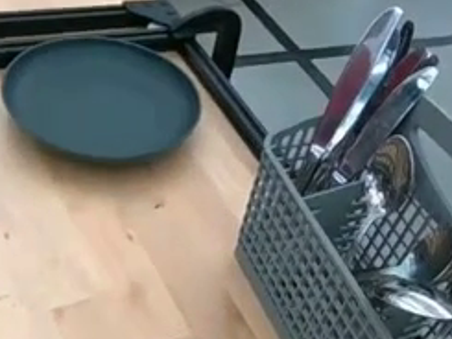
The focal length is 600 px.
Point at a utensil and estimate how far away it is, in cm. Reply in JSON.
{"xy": [406, 94], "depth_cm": 42.5}
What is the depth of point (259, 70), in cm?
221.2
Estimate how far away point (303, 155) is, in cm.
47.1
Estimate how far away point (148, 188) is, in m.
0.572
